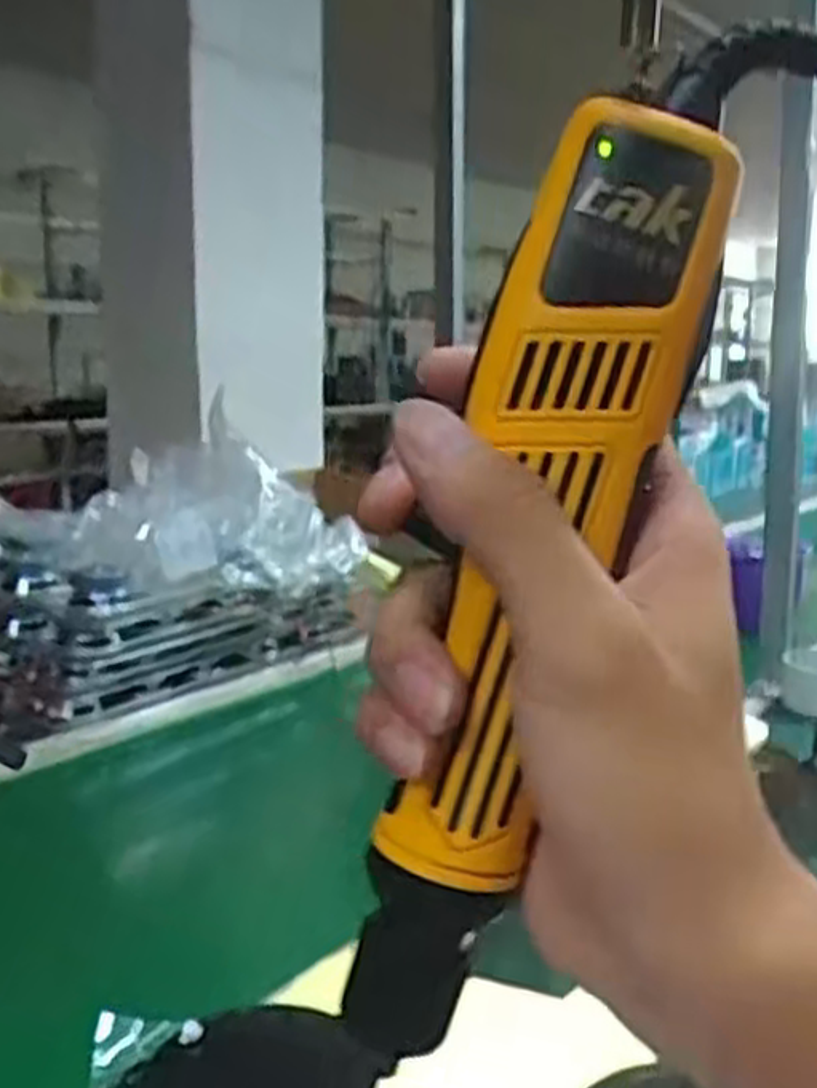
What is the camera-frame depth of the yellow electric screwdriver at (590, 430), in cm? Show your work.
Opposite edges: (672, 105), (353, 1034)
Physical span across the line of sight ≈ 20.7 cm
Span in the image = √((672 − 353)² + (1034 − 105)²) = 982 px
Focal length ≈ 1110 px
Depth = focal length × physical span ÷ span in the image = 1110 × 20.7 ÷ 982 = 23.4 cm
